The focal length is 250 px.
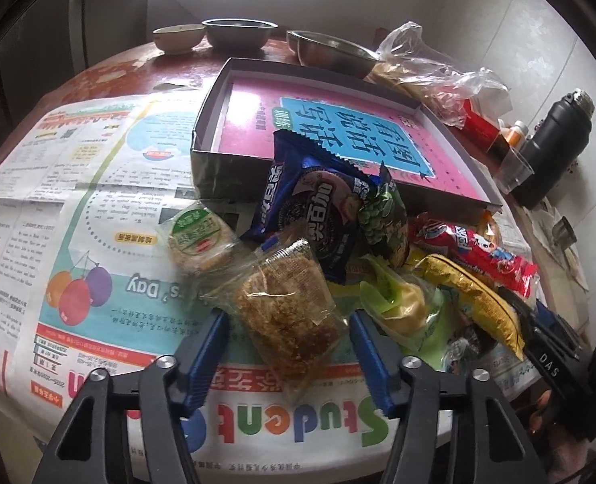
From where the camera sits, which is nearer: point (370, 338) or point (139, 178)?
point (370, 338)

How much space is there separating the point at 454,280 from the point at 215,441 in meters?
0.17

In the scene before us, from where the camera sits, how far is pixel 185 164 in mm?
177

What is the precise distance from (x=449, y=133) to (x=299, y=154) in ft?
0.94

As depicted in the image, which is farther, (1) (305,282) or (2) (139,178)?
(2) (139,178)

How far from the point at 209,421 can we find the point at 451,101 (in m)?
0.53

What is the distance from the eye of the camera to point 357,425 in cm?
10.4

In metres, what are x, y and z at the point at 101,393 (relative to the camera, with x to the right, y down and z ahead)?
(-0.062, 0.047, 0.048)

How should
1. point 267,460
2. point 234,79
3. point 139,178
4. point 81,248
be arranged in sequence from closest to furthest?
1. point 267,460
2. point 81,248
3. point 139,178
4. point 234,79

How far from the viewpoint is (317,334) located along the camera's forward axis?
10.6 centimetres

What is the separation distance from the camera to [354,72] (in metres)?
0.34

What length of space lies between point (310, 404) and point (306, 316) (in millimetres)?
50

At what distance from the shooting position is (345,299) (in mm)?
147

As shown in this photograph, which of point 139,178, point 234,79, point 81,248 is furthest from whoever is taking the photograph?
point 234,79

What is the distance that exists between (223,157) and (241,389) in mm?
125

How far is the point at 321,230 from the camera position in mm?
134

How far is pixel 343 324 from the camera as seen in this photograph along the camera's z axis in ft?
0.37

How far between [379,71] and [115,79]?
47.6 centimetres

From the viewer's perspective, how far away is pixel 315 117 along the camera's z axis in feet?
0.81

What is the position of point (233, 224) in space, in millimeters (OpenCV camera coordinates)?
(-41, -11, 154)

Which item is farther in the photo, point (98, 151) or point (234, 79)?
point (234, 79)

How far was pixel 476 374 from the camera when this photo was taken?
0.06 metres

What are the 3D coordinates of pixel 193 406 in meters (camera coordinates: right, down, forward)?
(-0.033, 0.052, 0.061)
